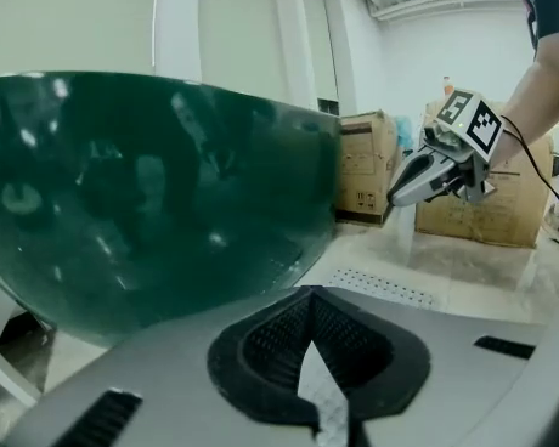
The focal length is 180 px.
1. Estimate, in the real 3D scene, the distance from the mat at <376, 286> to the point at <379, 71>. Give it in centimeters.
around 308.9 centimeters
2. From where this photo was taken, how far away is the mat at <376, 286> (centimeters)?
around 53.1 centimeters
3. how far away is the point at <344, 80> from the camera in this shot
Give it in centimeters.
around 160.8 centimeters
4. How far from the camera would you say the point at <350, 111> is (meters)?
around 1.741 meters
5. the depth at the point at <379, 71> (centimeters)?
around 192.2 centimeters
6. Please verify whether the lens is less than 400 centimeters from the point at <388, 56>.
yes
